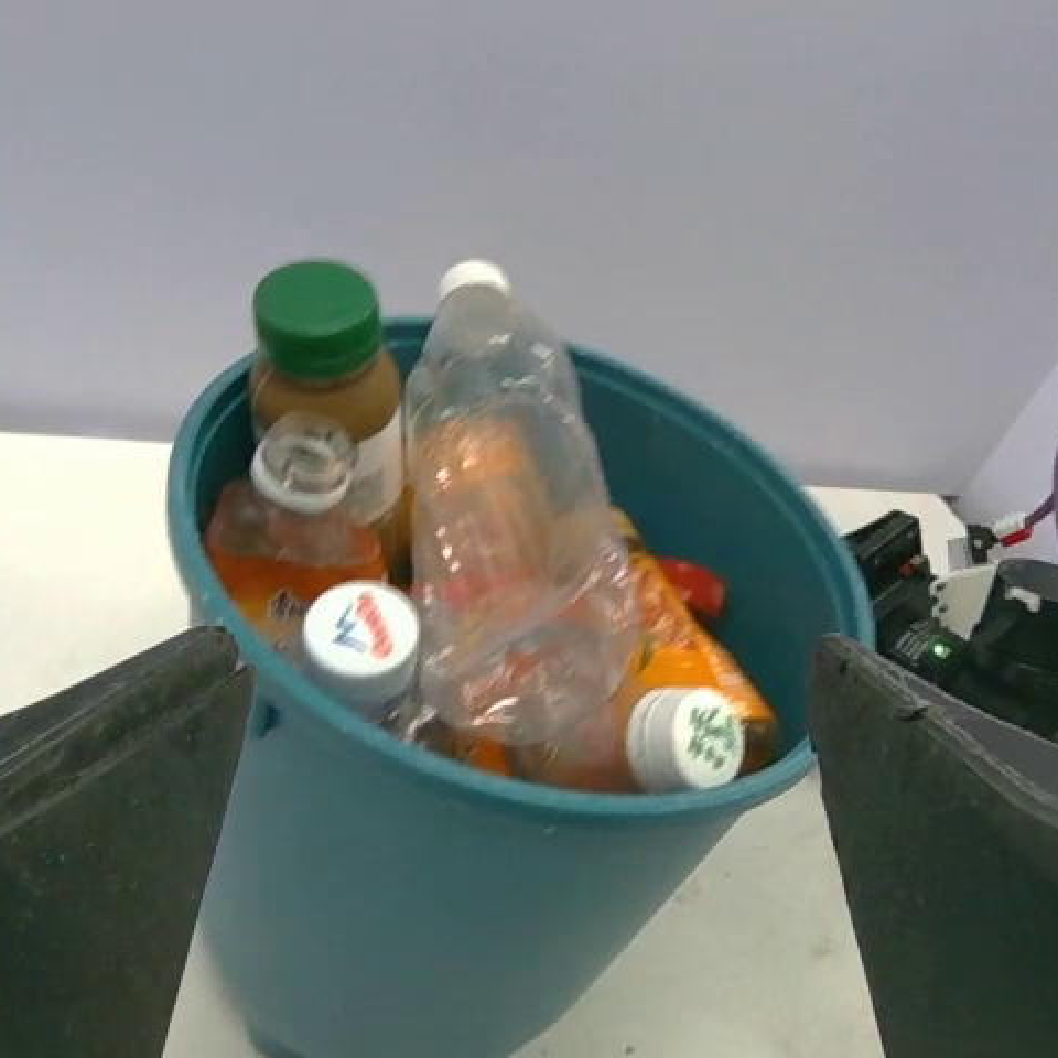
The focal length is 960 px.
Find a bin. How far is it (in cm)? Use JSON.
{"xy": [430, 891], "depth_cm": 27.8}
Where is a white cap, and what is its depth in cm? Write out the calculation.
Position in the image: (684, 721)
Edges: (627, 740), (743, 740)
Size in pixels = 743 − 627 = 116 px
Actual size ≈ 3.3 cm
Depth = focal length × actual size ÷ size in pixels = 960 × 3.3 ÷ 116 = 27.3 cm
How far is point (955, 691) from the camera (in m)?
0.53
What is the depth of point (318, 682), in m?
0.25
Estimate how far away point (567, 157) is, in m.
0.66
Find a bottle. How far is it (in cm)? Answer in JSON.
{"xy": [287, 545], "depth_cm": 30.9}
